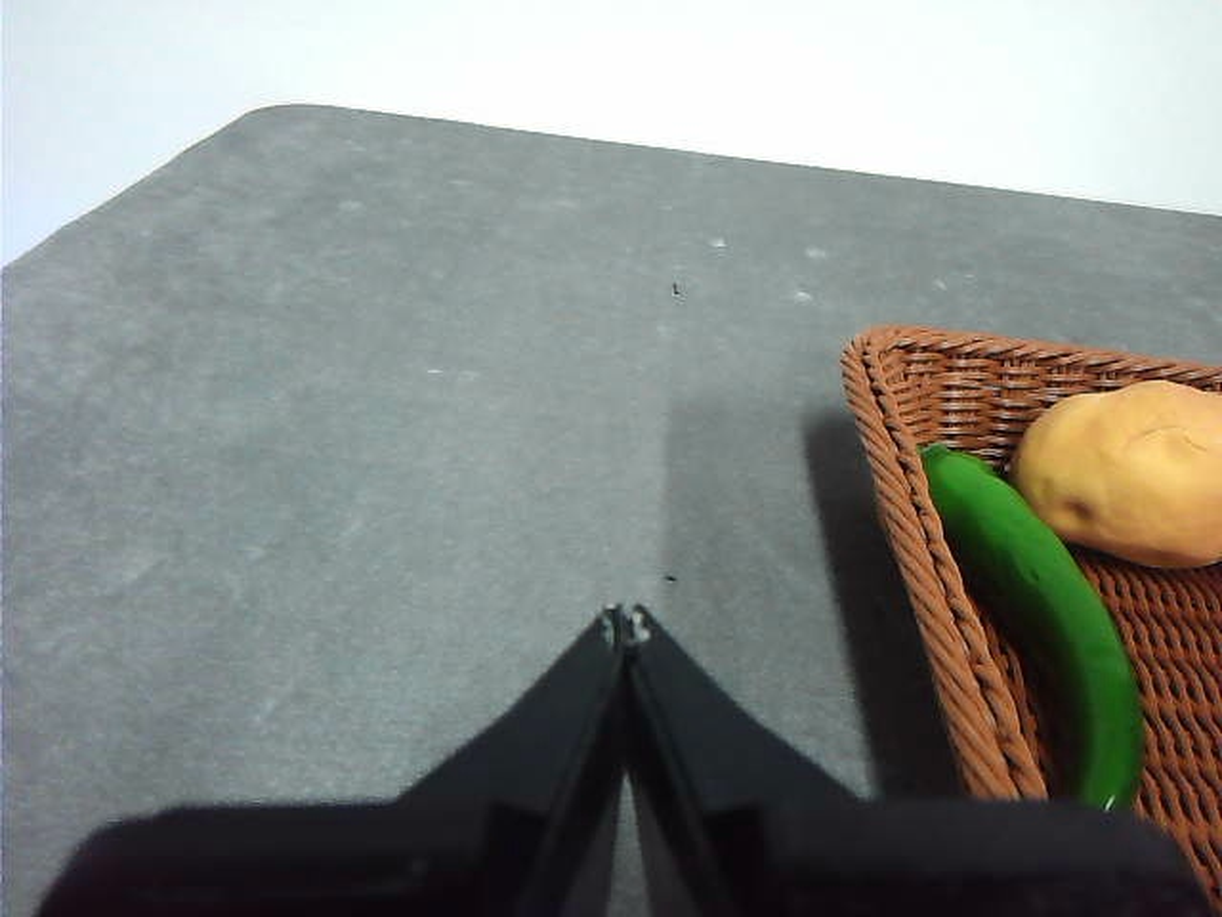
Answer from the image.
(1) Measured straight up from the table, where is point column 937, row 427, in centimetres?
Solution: 2.8 cm
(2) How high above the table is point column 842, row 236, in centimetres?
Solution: 0.0 cm
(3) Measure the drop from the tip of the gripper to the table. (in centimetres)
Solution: 11.7 cm
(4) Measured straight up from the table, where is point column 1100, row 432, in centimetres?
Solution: 6.3 cm
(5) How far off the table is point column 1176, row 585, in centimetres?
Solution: 1.6 cm
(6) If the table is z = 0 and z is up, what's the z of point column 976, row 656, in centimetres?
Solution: 5.5 cm
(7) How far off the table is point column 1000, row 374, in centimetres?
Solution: 5.2 cm
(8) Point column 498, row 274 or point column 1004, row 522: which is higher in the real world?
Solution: point column 1004, row 522
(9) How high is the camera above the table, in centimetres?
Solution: 21.3 cm
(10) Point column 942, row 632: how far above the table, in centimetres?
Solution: 5.8 cm
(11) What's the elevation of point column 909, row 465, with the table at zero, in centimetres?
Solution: 6.3 cm
